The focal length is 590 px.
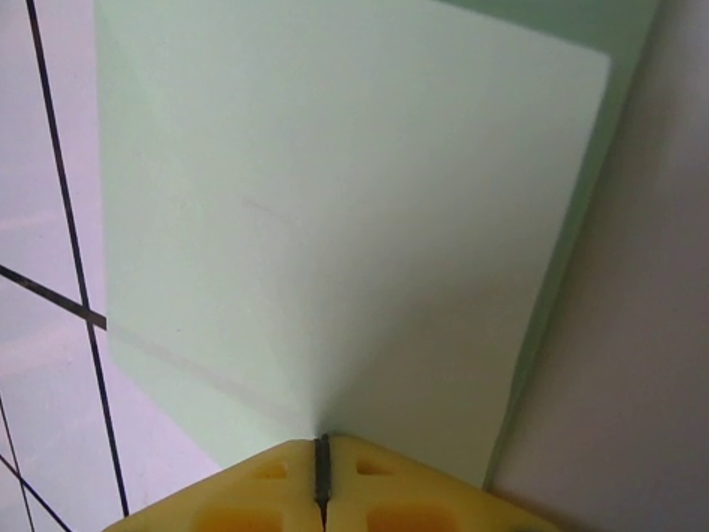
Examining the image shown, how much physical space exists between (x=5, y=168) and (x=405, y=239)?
0.134m

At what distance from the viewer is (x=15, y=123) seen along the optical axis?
14.3cm

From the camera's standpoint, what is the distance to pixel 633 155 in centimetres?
5.5

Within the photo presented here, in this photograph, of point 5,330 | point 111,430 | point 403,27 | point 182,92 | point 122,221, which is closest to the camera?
point 403,27

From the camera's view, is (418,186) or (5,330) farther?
(5,330)

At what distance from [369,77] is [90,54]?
6.9 centimetres

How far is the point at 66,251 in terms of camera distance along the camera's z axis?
5.64 inches

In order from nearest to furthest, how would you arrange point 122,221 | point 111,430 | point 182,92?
point 182,92 < point 122,221 < point 111,430

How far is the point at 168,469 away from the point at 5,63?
0.107m

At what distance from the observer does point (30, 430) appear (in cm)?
21.0

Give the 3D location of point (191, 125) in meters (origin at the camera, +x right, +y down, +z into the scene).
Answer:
(-0.027, -0.023, 0.096)

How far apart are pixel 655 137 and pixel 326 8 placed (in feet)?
0.133

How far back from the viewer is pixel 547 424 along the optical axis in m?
0.068

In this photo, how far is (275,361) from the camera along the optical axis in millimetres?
98

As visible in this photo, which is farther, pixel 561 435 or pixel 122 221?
pixel 122 221

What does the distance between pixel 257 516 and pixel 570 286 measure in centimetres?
4.4

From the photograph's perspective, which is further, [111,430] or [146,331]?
[111,430]

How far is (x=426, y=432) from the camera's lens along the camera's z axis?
0.265 ft

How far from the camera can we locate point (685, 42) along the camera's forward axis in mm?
50

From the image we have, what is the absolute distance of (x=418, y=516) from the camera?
72 millimetres

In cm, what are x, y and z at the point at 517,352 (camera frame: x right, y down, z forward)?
(1.8, 1.0, 6.8)

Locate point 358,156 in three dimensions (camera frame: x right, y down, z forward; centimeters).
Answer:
(0.0, -1.4, 7.5)
